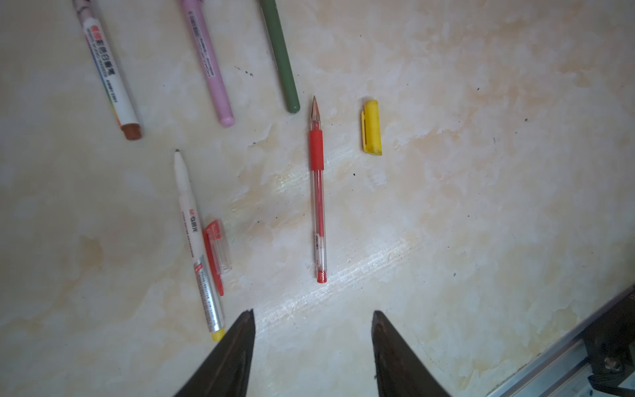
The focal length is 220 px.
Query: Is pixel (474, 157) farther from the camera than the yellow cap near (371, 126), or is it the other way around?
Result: Pixel (474, 157).
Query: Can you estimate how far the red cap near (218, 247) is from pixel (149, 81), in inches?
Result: 4.7 in.
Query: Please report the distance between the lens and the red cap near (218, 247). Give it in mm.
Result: 167 mm.
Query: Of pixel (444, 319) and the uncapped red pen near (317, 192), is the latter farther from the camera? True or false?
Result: False.
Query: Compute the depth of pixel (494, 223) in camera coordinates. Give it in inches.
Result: 8.8 in.
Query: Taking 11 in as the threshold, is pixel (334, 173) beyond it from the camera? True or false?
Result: False.
